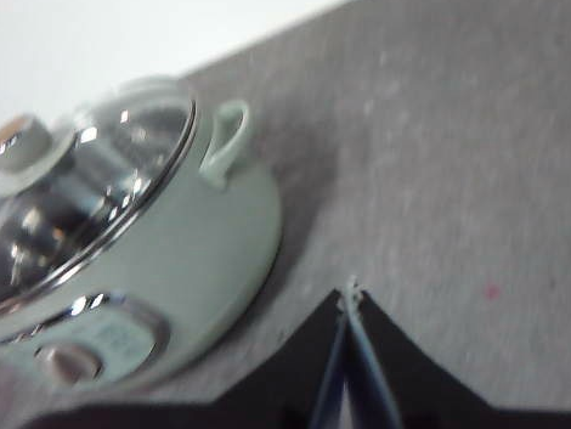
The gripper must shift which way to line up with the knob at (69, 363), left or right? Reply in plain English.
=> Left!
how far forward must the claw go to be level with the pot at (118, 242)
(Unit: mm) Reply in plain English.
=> 204 millimetres or so.
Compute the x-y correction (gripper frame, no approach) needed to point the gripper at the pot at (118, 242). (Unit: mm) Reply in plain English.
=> Move 146 millimetres to the left and 79 millimetres down.
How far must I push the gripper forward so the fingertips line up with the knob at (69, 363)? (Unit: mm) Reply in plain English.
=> Roughly 187 millimetres.
